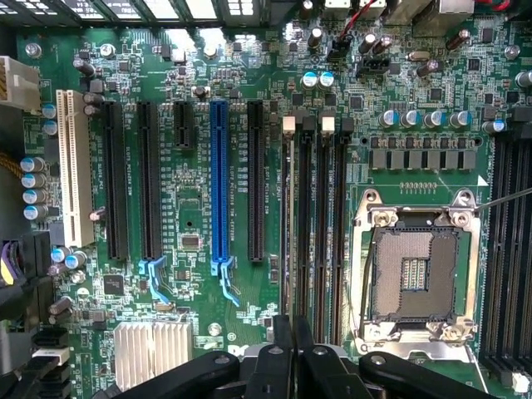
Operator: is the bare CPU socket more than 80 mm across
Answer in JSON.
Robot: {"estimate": false}
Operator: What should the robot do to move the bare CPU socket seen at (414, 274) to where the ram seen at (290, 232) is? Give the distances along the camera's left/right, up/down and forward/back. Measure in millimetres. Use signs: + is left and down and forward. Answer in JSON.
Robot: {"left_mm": 76, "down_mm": -26, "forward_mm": -6}
